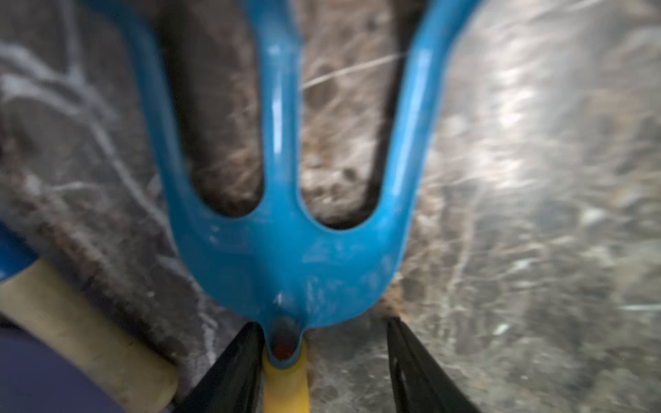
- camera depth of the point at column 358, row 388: 12.1cm
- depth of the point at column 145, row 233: 8.5cm
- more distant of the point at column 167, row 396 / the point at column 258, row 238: the point at column 167, row 396
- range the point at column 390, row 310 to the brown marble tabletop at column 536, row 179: 6.2cm
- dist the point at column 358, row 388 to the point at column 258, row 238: 10.1cm
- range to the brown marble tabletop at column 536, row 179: 6.1cm
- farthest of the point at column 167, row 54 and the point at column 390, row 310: the point at column 390, row 310
